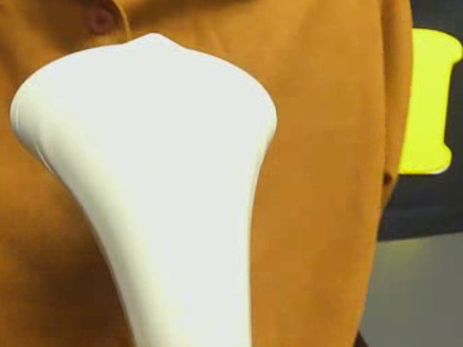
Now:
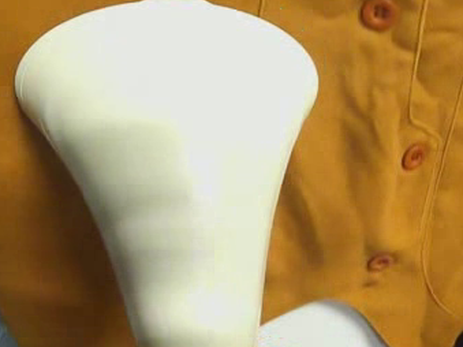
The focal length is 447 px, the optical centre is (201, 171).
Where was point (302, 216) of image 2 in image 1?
out of view
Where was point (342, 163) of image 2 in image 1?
out of view
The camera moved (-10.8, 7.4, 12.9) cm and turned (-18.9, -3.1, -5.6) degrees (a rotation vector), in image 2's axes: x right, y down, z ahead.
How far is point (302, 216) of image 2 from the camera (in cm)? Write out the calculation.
Match in image 1: out of view, so can't triangulate
Depth ≈ 21.1 cm
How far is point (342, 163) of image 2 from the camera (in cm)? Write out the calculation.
Match in image 1: out of view, so can't triangulate
Depth ≈ 19.9 cm
